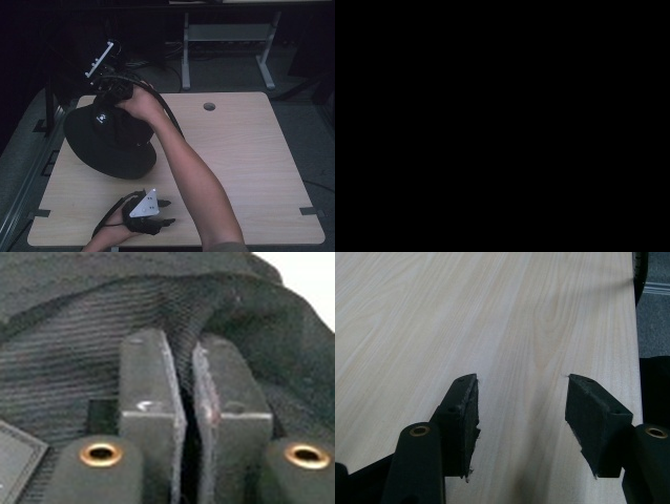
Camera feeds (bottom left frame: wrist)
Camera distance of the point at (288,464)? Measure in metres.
0.069 metres
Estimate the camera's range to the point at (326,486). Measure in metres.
0.066 metres
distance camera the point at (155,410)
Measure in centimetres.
8.0 centimetres
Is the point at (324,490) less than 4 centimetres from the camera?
No
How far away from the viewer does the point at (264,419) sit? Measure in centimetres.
8.0 centimetres
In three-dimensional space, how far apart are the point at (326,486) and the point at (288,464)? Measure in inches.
0.2 inches
